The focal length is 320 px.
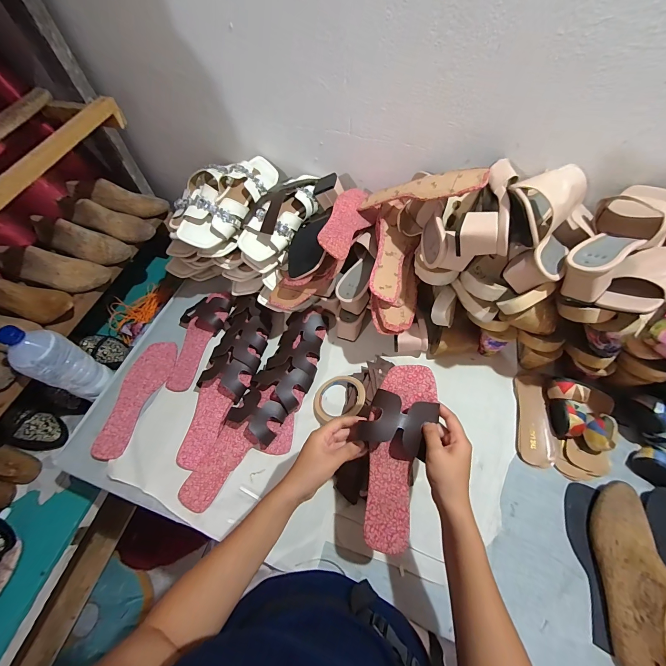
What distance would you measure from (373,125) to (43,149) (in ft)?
1.886

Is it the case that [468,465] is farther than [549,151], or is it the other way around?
[549,151]

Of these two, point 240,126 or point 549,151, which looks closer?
point 549,151

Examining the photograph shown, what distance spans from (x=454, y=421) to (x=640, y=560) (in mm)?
331

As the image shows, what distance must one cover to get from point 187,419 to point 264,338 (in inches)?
8.44

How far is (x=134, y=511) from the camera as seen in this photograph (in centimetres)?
105.1

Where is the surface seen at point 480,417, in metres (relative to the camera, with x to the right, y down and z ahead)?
(0.277, 0.157, 0.591)

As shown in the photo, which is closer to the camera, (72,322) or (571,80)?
(571,80)

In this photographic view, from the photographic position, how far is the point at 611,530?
1.547ft

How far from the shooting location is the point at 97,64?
2.153 feet

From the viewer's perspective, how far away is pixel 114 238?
750 mm

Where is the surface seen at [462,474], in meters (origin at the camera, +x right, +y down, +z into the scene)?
(0.154, 0.168, 0.375)

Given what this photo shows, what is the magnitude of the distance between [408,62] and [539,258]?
1.182ft

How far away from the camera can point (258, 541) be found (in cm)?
37.1

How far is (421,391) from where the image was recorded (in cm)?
43.3

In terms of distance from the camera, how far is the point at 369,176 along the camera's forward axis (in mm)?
661

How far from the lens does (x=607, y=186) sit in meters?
0.522

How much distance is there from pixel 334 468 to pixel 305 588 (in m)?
0.156

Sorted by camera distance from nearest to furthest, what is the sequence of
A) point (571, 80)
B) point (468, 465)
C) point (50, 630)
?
1. point (468, 465)
2. point (571, 80)
3. point (50, 630)

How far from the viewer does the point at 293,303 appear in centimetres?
59.0

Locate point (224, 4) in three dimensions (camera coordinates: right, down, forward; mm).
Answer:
(-171, -518, 496)

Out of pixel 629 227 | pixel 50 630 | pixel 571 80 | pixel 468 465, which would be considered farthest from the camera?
pixel 50 630

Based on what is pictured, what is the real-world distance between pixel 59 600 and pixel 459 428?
1.275 m
